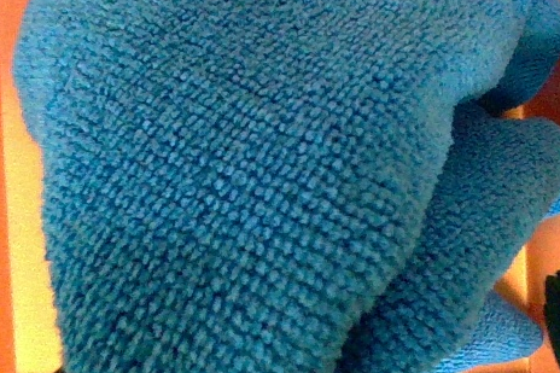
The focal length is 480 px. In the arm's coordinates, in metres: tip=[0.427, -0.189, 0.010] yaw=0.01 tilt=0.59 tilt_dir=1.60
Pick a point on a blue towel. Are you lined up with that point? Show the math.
Blue towel: at (262, 146)
Going straight down, the gripper lands at: (360, 284)
Error right in the picture ~ -0.016 m
Error up in the picture ~ 0.024 m
Picture right, in the arm's axes = (cos(yaw), sin(yaw)) = (cos(0.01), sin(0.01)) = (1.000, 0.010)
Picture up, in the arm's axes = (-sin(yaw), cos(yaw)) = (-0.010, 1.000)
Move = error right * picture right + error up * picture up = -0.016 * (1.000, 0.010) + 0.024 * (-0.010, 1.000) = (-0.016, 0.024) m
New position = tip + move = (0.427, -0.189) + (-0.016, 0.024) = (0.411, -0.165) m
Length of the move = sqrt((-0.016)**2 + 0.024**2) = 0.029 m
Lined up (within 0.02 m)? 0.029 >= 0.02, so no
